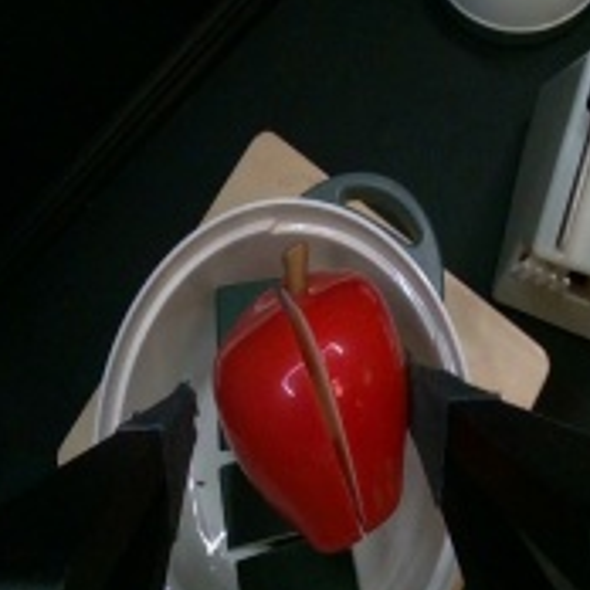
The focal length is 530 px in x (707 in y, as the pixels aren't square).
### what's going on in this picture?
a shiny red fruit-shaped object with a split down its front sits in a whitish pot on a tan board, with dark gripper fingers on either side and a pale boxy object off to the right.

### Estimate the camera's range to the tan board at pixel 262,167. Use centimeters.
24.4

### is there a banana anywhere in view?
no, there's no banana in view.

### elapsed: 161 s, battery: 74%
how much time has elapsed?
161 s

